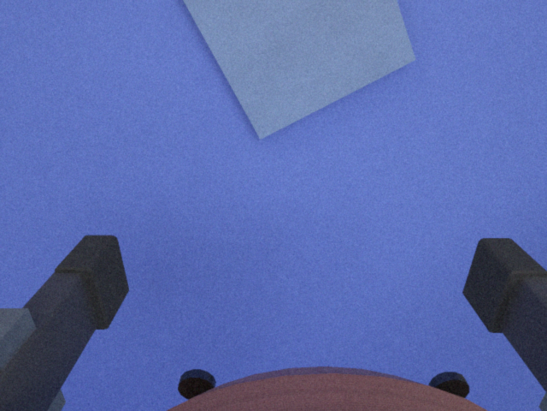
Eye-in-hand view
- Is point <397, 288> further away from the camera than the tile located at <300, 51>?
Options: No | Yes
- Yes
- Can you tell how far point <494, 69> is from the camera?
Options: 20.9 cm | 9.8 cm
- 20.9 cm
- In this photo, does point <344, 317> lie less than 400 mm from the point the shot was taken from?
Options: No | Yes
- Yes
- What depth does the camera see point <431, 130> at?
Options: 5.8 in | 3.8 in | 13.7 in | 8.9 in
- 8.9 in
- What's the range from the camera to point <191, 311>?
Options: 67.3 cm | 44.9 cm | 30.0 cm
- 30.0 cm
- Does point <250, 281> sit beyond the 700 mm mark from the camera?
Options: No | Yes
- No
